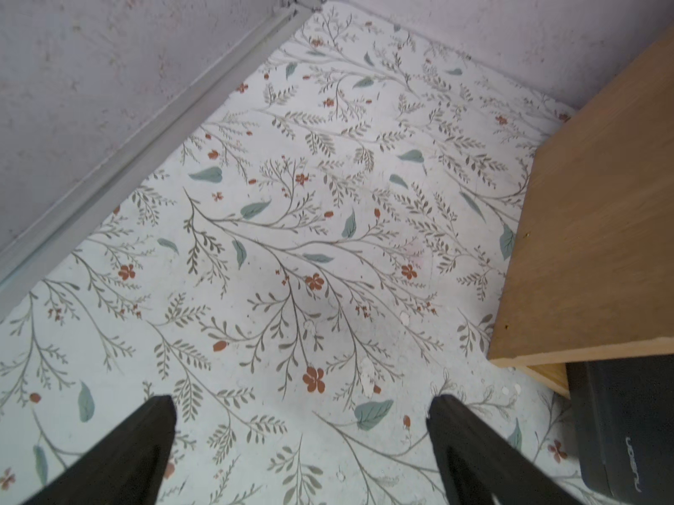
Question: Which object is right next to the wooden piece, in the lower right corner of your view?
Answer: A black box-like object

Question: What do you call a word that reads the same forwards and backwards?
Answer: A palindrome

Question: Checking: how far is the point seen at (x=624, y=197) from point (x=207, y=293)? (Unit: centimeters)
Answer: Approximately 30.9 cm.

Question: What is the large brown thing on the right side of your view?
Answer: A wooden panel or box

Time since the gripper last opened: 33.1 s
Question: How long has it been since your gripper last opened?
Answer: It has been 33.1 seconds since my gripper last opened.

Question: i need the depth for point (x=208, y=390)
(Unit: centimeters)
Answer: Approximately 20.3 cm.

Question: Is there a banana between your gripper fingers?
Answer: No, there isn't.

Question: what depth is point (x=207, y=293) at
(Unit: centimeters)
Answer: Approximately 22.9 cm.

Question: How far is the point seen at (x=624, y=197) from where the picture was taken? (Unit: centimeters)
Answer: Approximately 21.0 cm.

